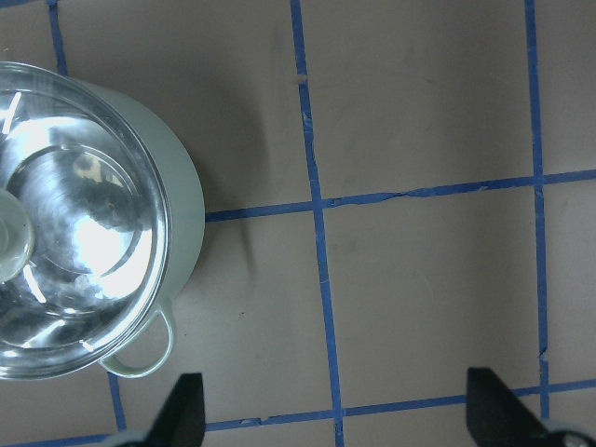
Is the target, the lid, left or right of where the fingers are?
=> left
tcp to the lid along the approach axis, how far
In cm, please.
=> 25.7 cm
